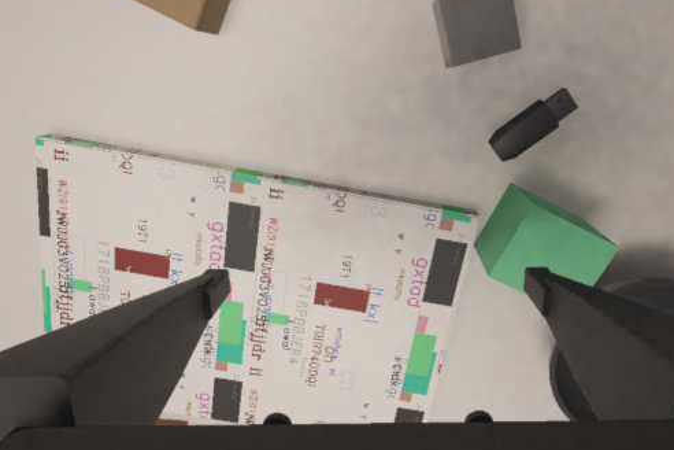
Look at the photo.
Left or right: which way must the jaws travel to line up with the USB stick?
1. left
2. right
2
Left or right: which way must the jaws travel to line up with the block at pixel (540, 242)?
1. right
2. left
1
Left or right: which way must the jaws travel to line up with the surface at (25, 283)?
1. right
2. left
2
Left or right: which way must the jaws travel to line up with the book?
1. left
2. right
1
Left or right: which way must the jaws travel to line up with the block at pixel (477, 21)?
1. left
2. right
2
